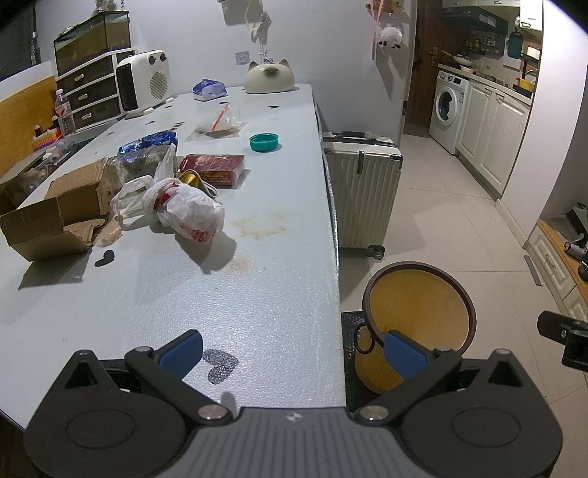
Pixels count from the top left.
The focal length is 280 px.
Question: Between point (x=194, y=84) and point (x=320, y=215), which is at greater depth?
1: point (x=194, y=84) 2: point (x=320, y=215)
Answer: 1

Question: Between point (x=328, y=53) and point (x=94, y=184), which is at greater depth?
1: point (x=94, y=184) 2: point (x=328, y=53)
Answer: 2

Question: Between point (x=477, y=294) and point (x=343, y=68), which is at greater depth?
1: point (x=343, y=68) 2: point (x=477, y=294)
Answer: 2

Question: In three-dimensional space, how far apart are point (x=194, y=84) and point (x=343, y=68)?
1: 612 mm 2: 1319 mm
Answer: 1

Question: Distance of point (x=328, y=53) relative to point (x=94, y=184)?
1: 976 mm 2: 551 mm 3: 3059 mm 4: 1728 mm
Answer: 1

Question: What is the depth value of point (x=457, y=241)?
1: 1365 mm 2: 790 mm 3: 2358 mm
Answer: 1

